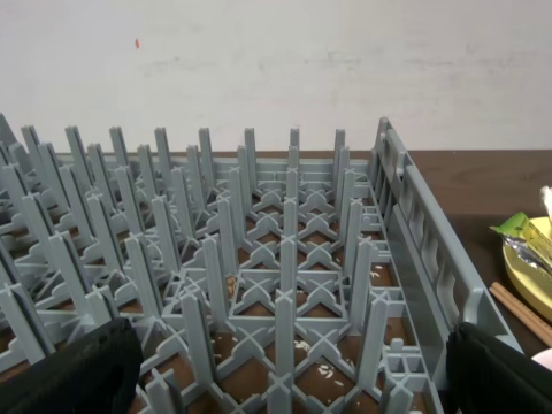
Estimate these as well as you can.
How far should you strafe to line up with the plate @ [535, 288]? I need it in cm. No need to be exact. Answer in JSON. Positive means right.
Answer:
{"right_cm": 21}
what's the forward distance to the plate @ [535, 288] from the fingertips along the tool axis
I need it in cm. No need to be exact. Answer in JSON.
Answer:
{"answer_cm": 19}
